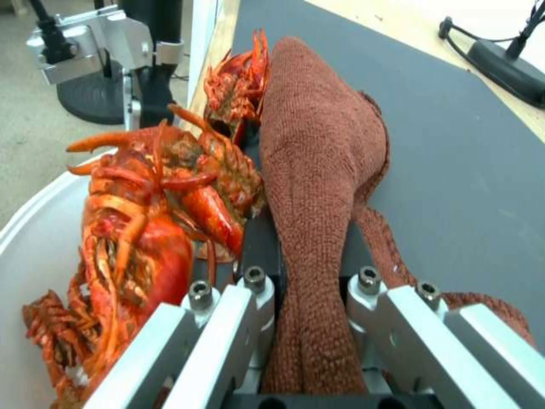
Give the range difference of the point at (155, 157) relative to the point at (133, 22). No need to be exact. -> -61 mm.
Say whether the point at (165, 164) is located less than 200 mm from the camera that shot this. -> Yes.
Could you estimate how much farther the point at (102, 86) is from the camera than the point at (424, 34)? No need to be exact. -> 794 mm.
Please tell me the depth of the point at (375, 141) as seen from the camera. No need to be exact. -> 154 mm.
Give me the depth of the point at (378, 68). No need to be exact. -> 324 mm.
